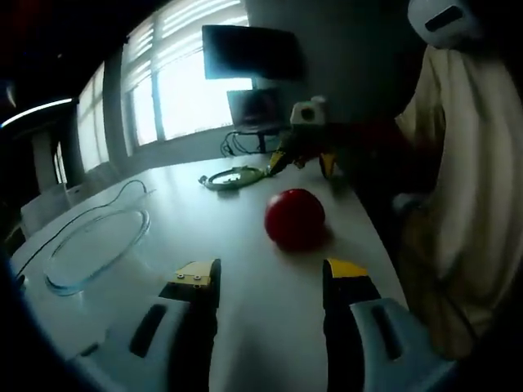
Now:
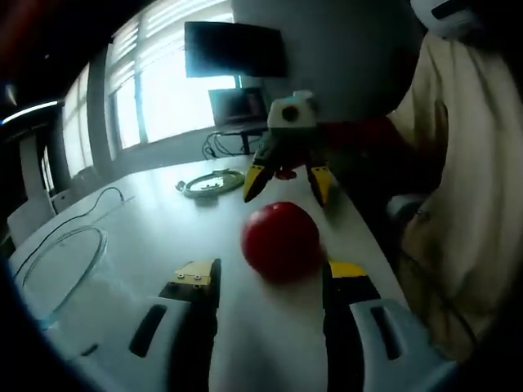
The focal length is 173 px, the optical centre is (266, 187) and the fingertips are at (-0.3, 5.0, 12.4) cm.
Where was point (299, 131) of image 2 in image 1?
[314, 128]
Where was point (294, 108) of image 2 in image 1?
[310, 109]
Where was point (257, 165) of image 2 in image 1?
[280, 151]
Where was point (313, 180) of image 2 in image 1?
[324, 168]
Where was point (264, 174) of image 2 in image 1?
[285, 158]
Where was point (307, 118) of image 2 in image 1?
[320, 118]
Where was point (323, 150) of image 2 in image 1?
[333, 148]
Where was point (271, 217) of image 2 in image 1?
[288, 200]
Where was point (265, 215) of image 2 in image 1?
[282, 198]
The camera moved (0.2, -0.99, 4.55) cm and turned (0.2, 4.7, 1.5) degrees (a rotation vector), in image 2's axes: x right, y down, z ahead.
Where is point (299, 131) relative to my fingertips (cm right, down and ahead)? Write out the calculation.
Match in image 1: (314, 128)
Lens distortion: small
Without the rotation = (314, 128) rotated by (-0.2, -4.7, -1.5) degrees = (297, 129)
Disparity in x = 297 − 299 = -2 px, too small to triangulate
Estimated depth ≈ 24.7 cm
Right of the camera ≈ 5.0 cm
Down from the camera ≈ -8.3 cm
Offset = (right, down, depth) − fingertips = (5.0, -8.3, 24.7) − (-0.3, 5.0, 12.4) = (5.3, -13.3, 12.3) cm
Between the fingers? no
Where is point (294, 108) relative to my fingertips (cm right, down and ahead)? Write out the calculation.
Match in image 1: (310, 109)
Lens distortion: small
Without the rotation = (310, 109) rotated by (-0.2, -4.7, -1.5) degrees = (293, 110)
Disparity in y = 110 − 108 = 2 px, too small to triangulate
Estimated depth ≈ 23.2 cm
Right of the camera ≈ 4.1 cm
Down from the camera ≈ -11.5 cm
Offset = (right, down, depth) − fingertips = (4.1, -11.5, 23.2) − (-0.3, 5.0, 12.4) = (4.4, -16.5, 10.8) cm
Between the fingers? no
